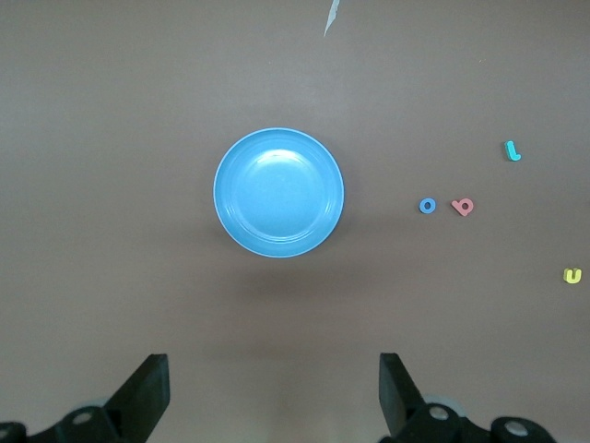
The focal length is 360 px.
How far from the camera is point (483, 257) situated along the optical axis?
0.583 metres

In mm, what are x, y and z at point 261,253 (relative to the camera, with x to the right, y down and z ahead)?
(-57, 44, 562)

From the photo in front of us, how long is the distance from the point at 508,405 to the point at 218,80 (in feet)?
2.427

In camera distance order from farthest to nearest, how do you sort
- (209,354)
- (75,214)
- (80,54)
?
1. (209,354)
2. (75,214)
3. (80,54)

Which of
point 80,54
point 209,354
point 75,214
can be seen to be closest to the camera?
point 80,54

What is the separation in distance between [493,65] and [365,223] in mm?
299

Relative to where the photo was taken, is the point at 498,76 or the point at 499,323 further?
the point at 499,323

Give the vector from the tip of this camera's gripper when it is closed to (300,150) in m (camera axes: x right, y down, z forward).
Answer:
(0.015, -0.175, 0.379)

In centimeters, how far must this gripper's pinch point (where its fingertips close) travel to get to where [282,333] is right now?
46.3

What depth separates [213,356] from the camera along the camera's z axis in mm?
621

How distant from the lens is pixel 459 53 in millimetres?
519

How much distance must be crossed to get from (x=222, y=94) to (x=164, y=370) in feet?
1.537

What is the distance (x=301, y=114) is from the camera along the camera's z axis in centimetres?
54.0

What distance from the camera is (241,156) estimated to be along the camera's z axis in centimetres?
54.1

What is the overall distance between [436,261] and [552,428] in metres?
0.393

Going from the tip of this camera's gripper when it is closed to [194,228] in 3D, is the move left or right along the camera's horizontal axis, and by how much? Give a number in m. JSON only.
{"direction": "left", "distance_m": 0.157}

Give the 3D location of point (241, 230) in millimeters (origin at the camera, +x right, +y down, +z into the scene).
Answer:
(-89, 7, 562)

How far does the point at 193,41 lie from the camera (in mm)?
519

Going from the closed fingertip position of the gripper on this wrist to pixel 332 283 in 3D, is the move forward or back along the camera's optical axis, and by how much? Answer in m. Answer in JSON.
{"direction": "forward", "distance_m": 0.429}

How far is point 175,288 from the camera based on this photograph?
1.957 ft

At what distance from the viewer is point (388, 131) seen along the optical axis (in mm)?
544

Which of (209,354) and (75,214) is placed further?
(209,354)

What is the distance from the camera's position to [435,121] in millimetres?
540

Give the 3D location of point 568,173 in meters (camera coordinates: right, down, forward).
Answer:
(0.424, -0.081, 0.554)

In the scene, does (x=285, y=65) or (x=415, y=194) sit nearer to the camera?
(x=285, y=65)

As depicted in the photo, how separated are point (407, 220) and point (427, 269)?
0.091m

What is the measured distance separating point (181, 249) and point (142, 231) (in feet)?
0.225
